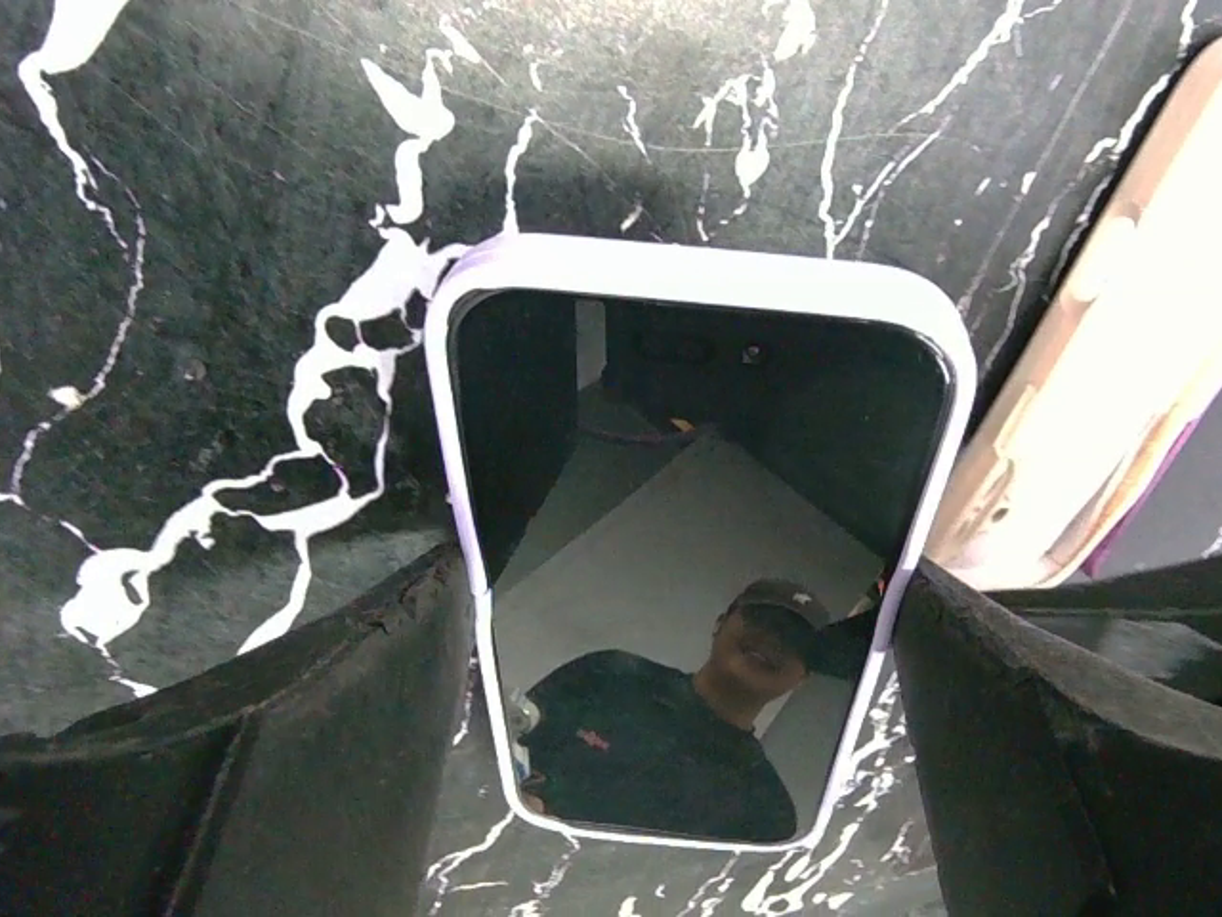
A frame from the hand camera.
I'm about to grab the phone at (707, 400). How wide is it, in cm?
I'd estimate 7.5 centimeters.
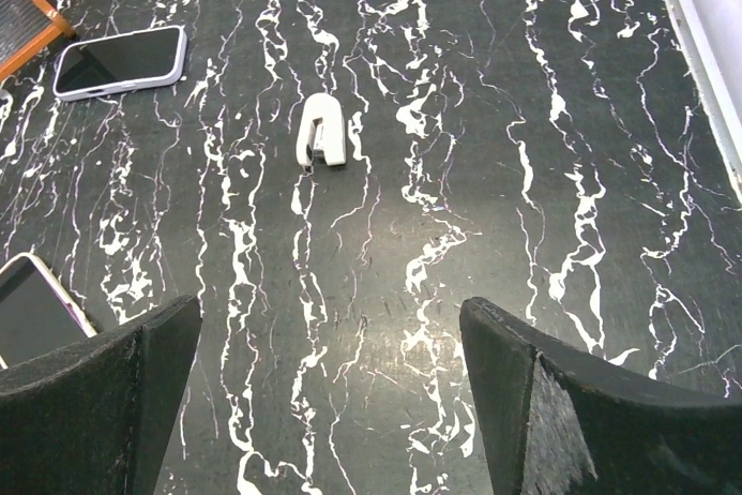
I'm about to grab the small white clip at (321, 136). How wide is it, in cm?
I'd estimate 3.9 centimeters.
